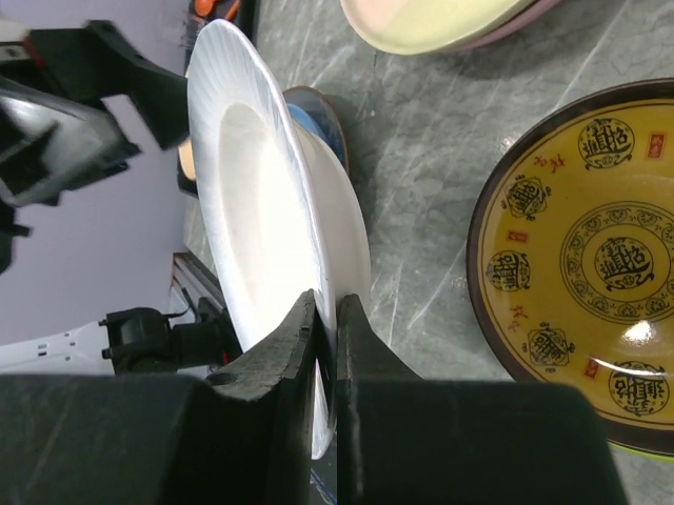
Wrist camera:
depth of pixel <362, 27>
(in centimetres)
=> 27.4 centimetres.
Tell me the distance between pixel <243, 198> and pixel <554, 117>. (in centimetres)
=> 16.3 centimetres.
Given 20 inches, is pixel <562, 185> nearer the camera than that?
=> Yes.
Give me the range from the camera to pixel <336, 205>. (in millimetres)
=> 140 millimetres.
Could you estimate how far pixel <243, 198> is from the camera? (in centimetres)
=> 23.2 centimetres.
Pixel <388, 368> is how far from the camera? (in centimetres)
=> 8.0 centimetres.
